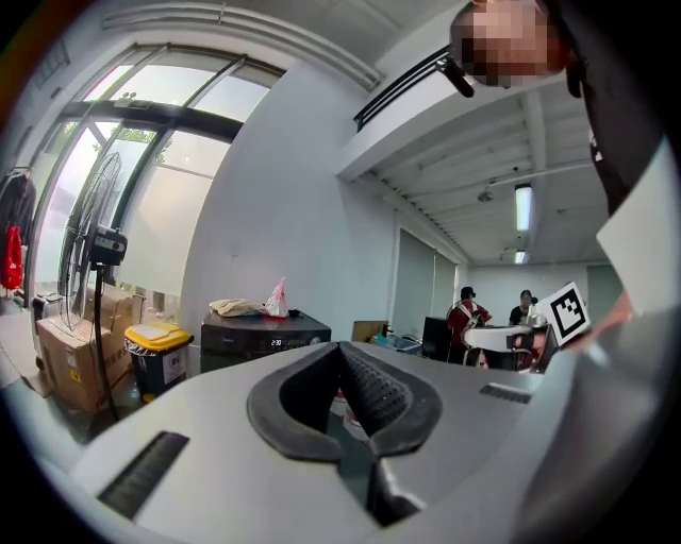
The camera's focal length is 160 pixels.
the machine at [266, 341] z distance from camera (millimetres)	634
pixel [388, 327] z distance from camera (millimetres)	2162
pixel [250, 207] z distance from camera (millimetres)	1291
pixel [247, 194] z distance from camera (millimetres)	1271
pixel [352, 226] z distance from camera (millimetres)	1946
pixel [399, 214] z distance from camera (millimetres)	2507
